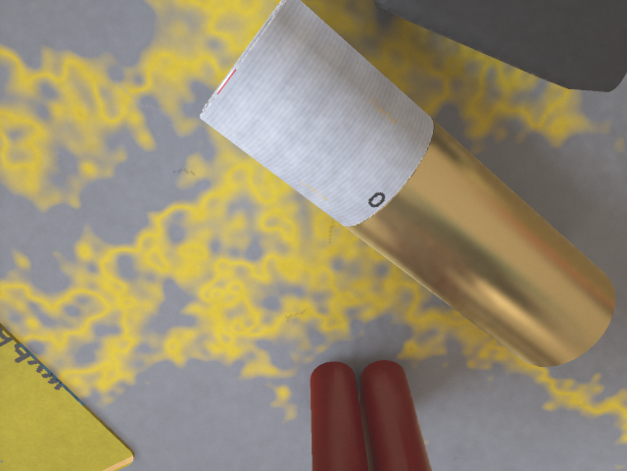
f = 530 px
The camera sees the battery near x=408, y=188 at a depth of 7.2 cm.
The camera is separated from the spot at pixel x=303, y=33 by 6.6 cm.
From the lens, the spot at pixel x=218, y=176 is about 9.2 cm away.
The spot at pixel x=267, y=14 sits 8.1 cm from the camera.
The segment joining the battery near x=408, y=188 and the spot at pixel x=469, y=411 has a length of 6.9 cm.
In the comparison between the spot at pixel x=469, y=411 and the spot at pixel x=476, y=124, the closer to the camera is the spot at pixel x=476, y=124.
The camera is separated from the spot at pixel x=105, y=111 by 8.6 cm.
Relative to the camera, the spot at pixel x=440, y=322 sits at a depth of 10.7 cm.
